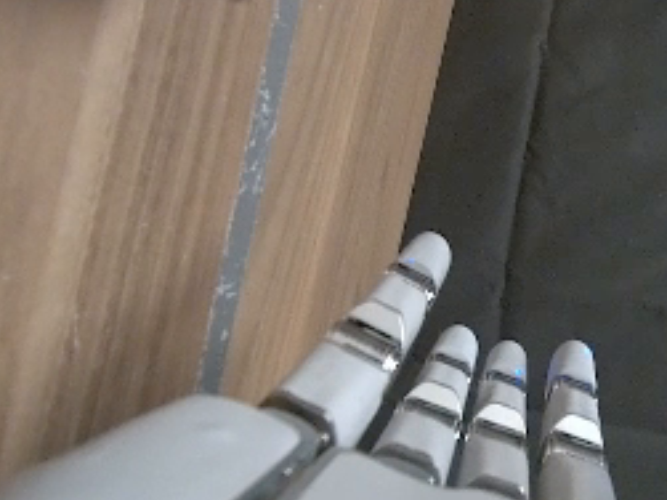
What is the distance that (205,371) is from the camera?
0.803 ft

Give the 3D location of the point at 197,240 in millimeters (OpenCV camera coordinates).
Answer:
(-41, -1, 226)

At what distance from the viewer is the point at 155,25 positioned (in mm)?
190

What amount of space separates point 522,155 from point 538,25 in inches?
3.79

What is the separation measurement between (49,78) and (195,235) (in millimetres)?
70

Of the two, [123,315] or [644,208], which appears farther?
[644,208]

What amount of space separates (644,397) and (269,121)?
0.356 metres

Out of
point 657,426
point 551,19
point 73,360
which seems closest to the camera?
point 73,360

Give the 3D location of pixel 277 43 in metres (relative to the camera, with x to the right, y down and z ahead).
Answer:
(-0.016, -0.069, 0.254)

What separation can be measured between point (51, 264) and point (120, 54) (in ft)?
0.166

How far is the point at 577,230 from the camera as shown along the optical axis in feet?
1.502

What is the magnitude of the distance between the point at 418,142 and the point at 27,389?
0.369m

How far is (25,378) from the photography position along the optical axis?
0.168 meters

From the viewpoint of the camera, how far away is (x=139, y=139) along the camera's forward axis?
19.2 cm

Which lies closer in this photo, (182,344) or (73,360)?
(73,360)

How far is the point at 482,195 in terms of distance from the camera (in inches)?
19.00

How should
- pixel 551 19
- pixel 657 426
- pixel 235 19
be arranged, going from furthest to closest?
pixel 551 19 > pixel 657 426 > pixel 235 19

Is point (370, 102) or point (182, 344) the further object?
point (370, 102)

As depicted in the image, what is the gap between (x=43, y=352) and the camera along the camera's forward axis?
17.2 centimetres

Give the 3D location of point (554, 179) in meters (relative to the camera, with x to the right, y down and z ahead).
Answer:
(0.176, -0.056, 0.466)

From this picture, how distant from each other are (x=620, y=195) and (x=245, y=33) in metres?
0.334

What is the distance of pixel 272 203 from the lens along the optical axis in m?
0.271

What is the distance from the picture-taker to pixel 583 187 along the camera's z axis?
1.506 ft
